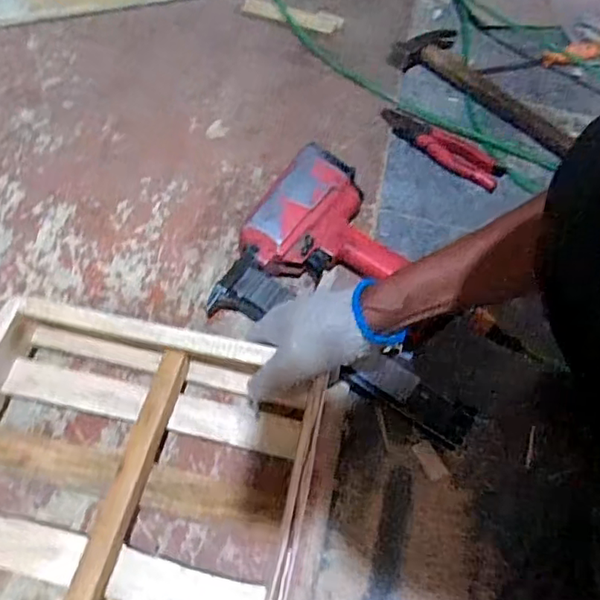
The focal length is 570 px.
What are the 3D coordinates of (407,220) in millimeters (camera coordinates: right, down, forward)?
(139, -103, 733)

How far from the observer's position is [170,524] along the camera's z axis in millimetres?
499

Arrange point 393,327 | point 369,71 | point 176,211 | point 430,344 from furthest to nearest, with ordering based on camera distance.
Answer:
1. point 369,71
2. point 176,211
3. point 430,344
4. point 393,327

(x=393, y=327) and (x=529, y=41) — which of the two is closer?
(x=393, y=327)

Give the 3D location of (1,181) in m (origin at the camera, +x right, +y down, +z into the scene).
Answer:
(-0.367, -0.146, 0.694)

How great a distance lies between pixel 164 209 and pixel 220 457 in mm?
318

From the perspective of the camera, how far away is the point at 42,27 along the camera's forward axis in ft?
2.891

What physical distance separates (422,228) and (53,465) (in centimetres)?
50.2

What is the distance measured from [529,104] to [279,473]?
697 millimetres

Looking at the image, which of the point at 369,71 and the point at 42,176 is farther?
the point at 369,71

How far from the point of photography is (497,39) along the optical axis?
94.5 cm

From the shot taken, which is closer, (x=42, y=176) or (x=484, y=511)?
(x=484, y=511)

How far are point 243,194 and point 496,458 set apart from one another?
0.421 meters

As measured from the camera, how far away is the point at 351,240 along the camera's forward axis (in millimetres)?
631

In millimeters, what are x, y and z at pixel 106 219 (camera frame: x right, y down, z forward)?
(-234, -97, 681)

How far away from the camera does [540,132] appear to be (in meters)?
0.854

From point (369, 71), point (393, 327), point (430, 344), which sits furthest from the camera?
point (369, 71)

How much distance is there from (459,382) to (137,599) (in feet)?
1.208

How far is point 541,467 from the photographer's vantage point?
0.566 m

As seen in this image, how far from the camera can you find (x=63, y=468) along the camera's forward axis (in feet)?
1.608

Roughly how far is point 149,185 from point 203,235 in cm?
11.4

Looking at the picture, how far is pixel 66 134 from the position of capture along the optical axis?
74.8 cm

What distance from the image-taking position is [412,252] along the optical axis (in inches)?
28.06
